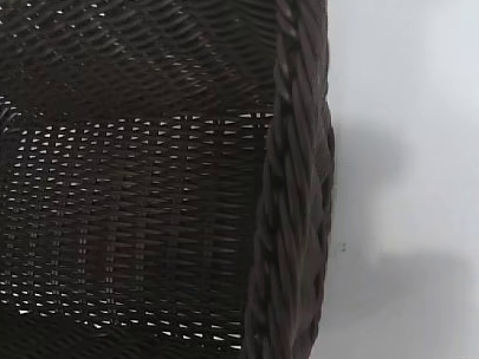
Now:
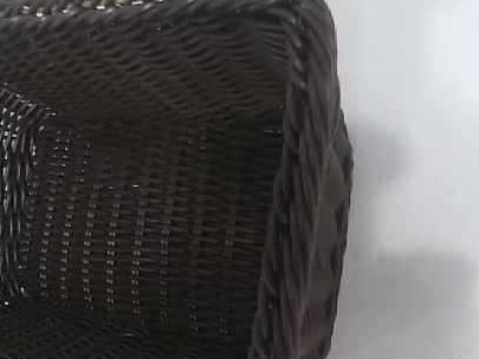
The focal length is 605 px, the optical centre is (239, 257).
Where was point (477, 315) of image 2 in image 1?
[476, 317]
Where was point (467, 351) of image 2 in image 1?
[466, 351]
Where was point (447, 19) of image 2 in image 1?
[447, 18]
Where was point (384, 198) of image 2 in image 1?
[383, 199]
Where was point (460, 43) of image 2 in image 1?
[460, 42]
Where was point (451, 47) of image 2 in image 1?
[451, 46]
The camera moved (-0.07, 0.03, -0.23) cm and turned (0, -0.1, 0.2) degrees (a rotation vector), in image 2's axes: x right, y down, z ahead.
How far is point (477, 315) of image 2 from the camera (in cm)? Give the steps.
Match in image 1: (476, 317)
Lens distortion: small
With the camera's turn undone = (476, 317) rotated by (0, 0.1, -0.2) degrees = (477, 316)
Parallax in y = 316 - 315 = 1 px, too small to triangulate
Estimated depth ≈ 25.6 cm
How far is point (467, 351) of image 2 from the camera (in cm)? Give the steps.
Match in image 1: (466, 351)
Lens distortion: small
With the camera's turn undone = (466, 351) rotated by (0, 0.1, -0.2) degrees = (468, 350)
Parallax in x = 468 - 467 = 1 px, too small to triangulate
Estimated depth ≈ 25.6 cm
